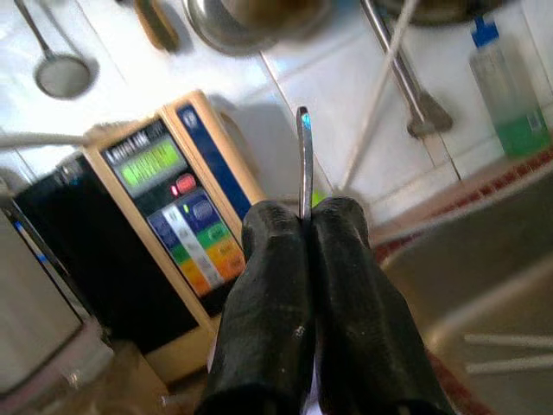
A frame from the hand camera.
The estimated depth of pixel (442, 91) from the camera is 53.8 cm.
As the crow flies, pixel (266, 219) to pixel (442, 91) is 55.2 cm.
From pixel (399, 137) to pixel (18, 208) it is 50.9 cm.
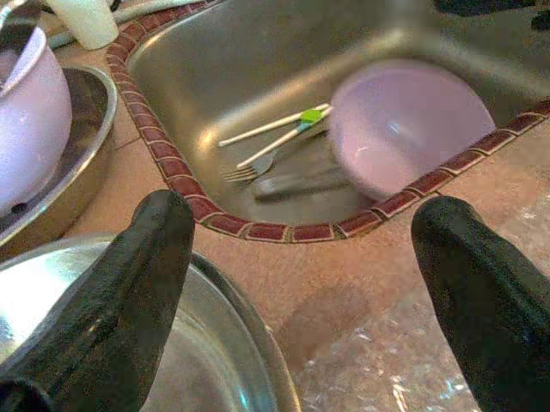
The estimated depth of pixel (531, 352) from the camera is 5.8 cm.
As the crow flies, pixel (228, 112) to pixel (531, 352) is 41.6 cm.
From the fork at (259, 163) to pixel (149, 46) it is 16.4 cm.
